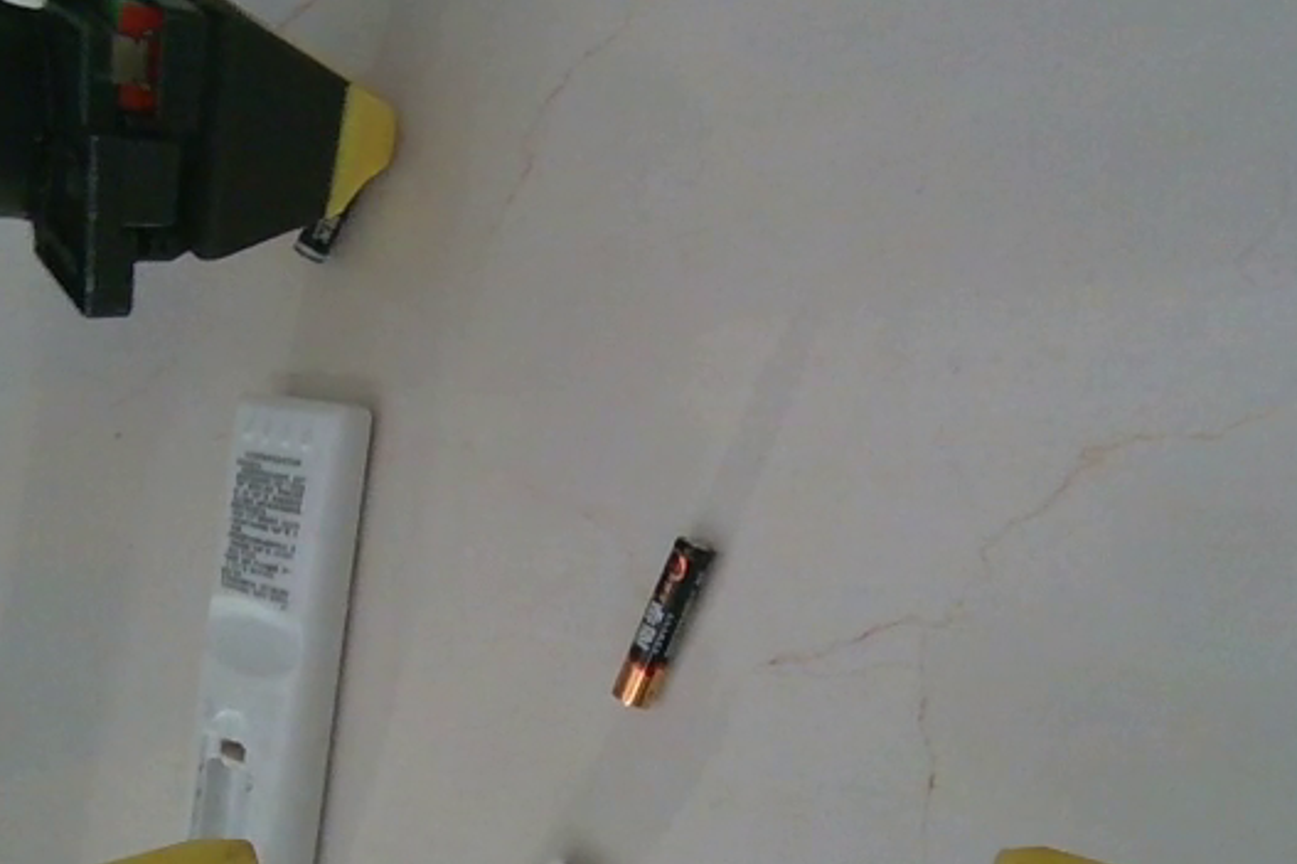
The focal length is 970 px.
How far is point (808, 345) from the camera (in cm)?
22.3
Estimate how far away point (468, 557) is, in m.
0.27
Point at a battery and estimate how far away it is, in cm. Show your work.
Location: (641, 680)
Opposite edges: (629, 706), (696, 542)
Apparent span = √((696 - 629)² + (706 - 542)²) = 177 px
Actual span ≈ 4.3 cm
Distance from the camera = focal length · actual span / apparent span = 970 · 4.3 / 177 = 23.6 cm
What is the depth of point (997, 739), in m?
0.20
